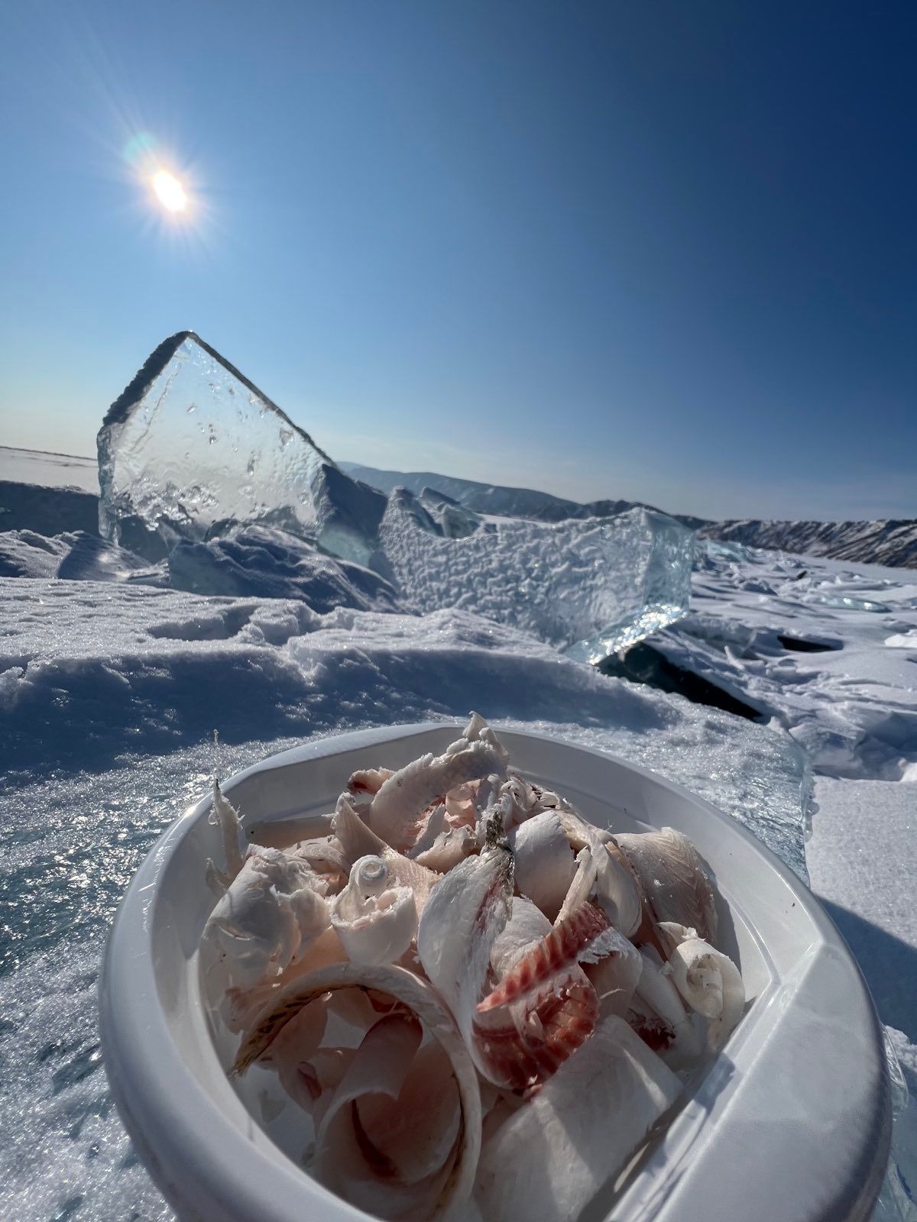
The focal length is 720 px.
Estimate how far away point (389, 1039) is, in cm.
39.4
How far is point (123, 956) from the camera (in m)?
0.401
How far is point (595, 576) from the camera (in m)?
1.393
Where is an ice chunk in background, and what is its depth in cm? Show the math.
Location: (545, 572)
Opposite edges: (384, 555), (690, 589)
Span in the image = sqrt((690 - 384)^2 + (589 - 555)^2) = 308 px
Real span: about 60.0 cm
Depth = focal length * real span / span in the image = 720 * 60.0 / 308 = 140.3 cm
